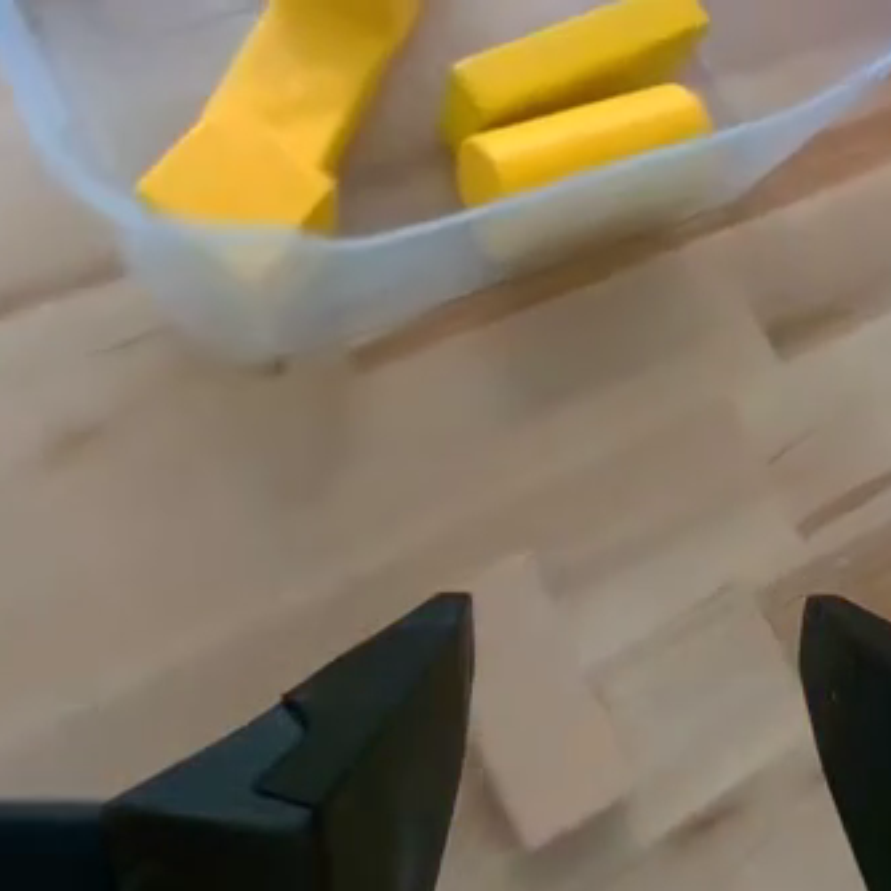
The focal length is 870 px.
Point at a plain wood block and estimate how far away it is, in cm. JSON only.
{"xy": [548, 742], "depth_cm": 20.8}
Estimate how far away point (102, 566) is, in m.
0.188
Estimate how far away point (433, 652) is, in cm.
8.5
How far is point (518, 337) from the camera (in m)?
0.230
